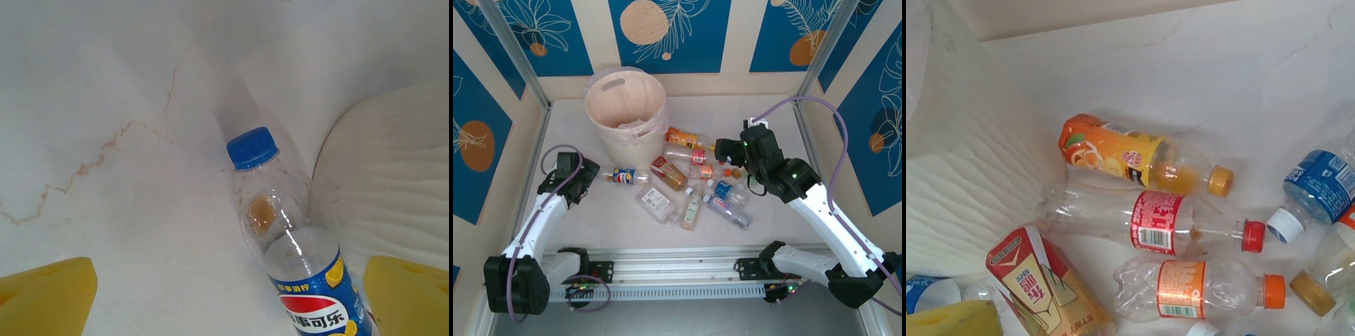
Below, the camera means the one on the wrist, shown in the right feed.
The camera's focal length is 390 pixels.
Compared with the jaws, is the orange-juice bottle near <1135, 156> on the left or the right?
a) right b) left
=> b)
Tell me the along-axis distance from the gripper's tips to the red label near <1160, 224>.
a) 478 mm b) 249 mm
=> b)
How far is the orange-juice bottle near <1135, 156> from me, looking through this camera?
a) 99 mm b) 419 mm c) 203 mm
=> b)
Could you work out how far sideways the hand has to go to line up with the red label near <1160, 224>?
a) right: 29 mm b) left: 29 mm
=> b)
